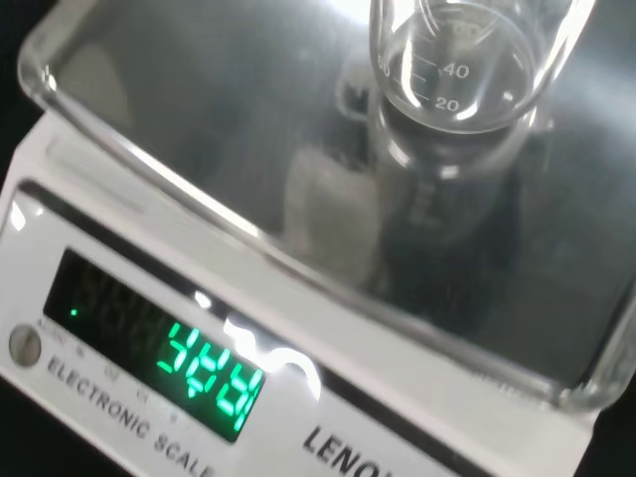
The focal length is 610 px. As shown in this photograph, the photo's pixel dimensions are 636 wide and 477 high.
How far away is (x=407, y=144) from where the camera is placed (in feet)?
0.55

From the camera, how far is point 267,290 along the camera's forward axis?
17.4cm

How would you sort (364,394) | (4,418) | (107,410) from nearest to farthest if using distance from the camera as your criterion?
1. (364,394)
2. (107,410)
3. (4,418)

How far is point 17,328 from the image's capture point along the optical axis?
0.20m

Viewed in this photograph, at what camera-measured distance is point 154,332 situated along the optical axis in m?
0.19

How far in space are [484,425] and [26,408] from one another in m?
0.16

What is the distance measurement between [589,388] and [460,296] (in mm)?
36

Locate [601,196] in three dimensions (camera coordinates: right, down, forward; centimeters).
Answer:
(7.3, -1.1, 15.9)

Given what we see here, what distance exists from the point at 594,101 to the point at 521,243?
46 mm

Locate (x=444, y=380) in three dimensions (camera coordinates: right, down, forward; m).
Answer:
(0.033, 0.037, 0.161)

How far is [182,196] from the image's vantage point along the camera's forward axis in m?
0.16

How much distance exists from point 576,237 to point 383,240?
0.161 feet

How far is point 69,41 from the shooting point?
0.17m

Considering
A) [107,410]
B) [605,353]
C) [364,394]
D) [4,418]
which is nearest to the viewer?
[605,353]

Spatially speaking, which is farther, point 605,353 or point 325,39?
point 325,39

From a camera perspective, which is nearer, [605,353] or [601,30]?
[605,353]

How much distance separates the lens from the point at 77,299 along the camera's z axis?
0.638 ft

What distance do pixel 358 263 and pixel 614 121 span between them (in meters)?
0.08

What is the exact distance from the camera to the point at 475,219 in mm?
159

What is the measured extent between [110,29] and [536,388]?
152mm

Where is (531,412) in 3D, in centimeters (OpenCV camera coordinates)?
(5.4, 4.5, 15.7)

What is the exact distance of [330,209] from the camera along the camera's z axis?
0.16 meters

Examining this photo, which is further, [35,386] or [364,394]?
[35,386]
